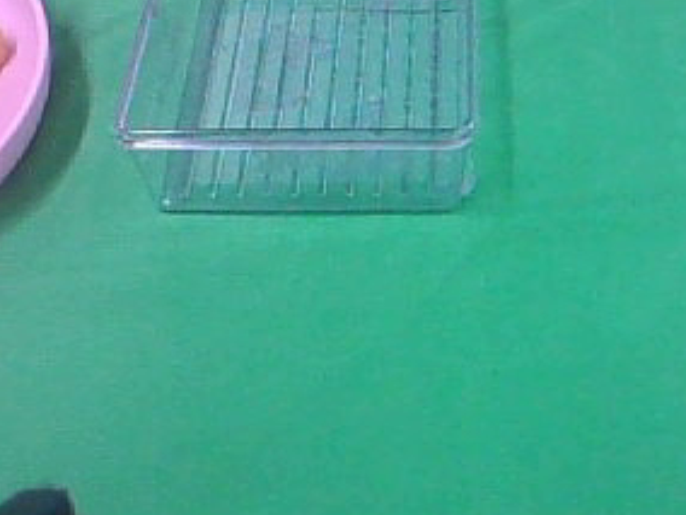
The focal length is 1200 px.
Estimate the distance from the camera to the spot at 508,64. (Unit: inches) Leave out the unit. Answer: 20.1
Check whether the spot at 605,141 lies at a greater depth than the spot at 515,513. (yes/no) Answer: yes
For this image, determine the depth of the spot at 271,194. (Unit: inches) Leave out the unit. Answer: 18.3
